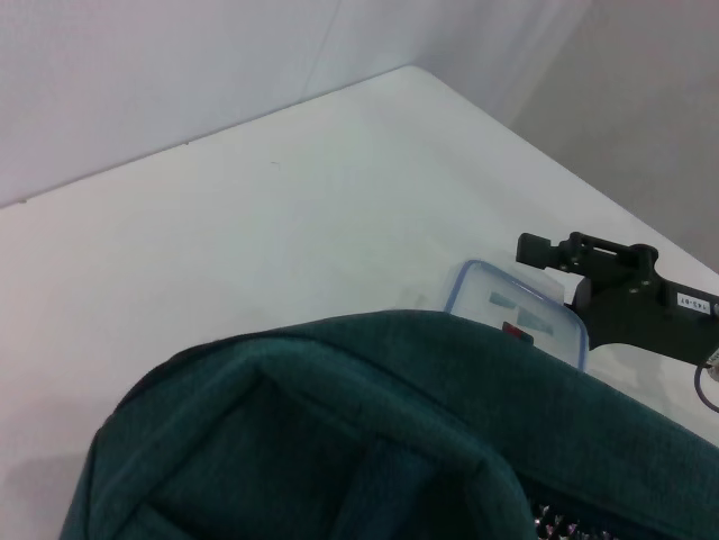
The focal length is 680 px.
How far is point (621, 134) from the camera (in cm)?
159.3
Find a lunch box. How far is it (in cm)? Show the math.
Pixel: (511, 316)
Opposite edges: (454, 281), (588, 339)
Size in pixels = √((588 − 454)² + (339 − 281)²) = 146 px
True size ≈ 11.6 cm
Depth = focal length × true size ÷ size in pixels = 680 × 11.6 ÷ 146 = 54.0 cm
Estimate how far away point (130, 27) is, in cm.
37.0
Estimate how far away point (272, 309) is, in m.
0.418
